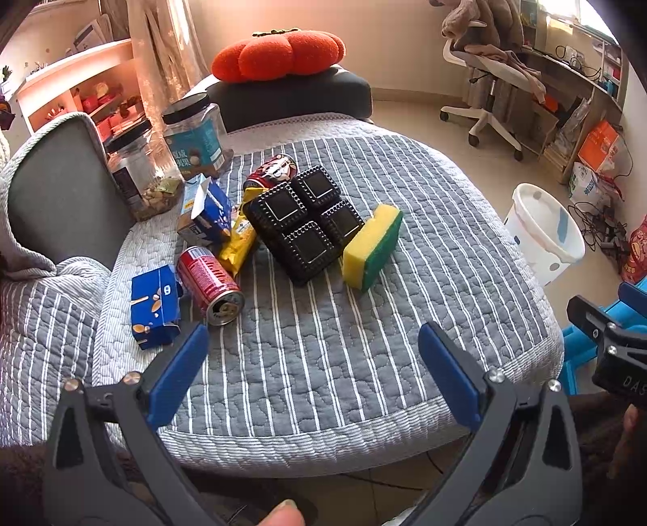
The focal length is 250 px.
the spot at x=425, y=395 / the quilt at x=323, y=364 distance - 10.9 cm
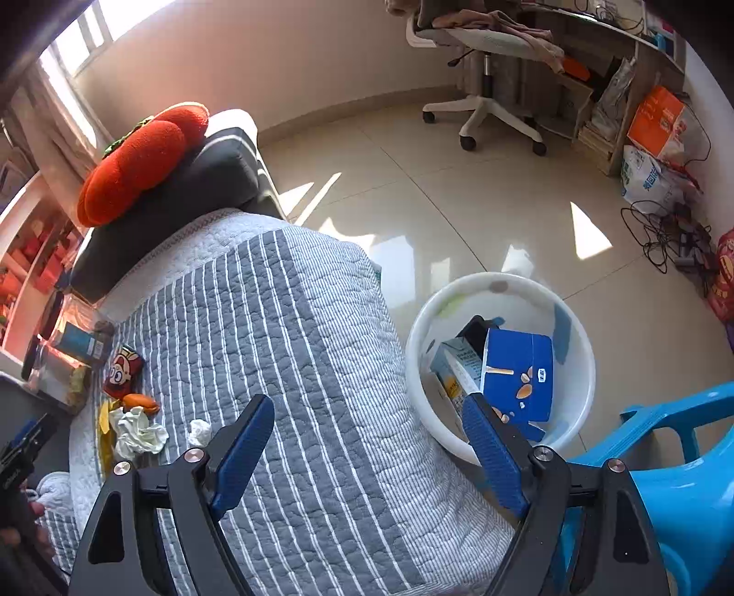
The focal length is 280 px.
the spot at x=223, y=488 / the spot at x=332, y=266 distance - 31.5 cm
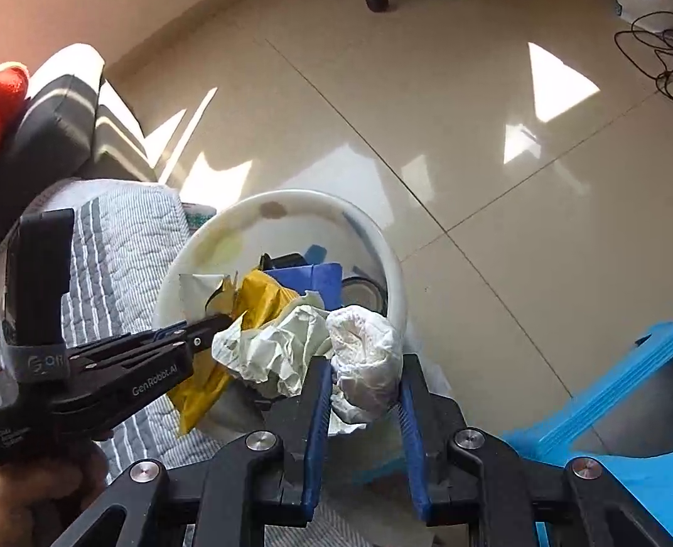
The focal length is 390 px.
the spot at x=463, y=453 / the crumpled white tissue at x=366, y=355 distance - 4.4 cm
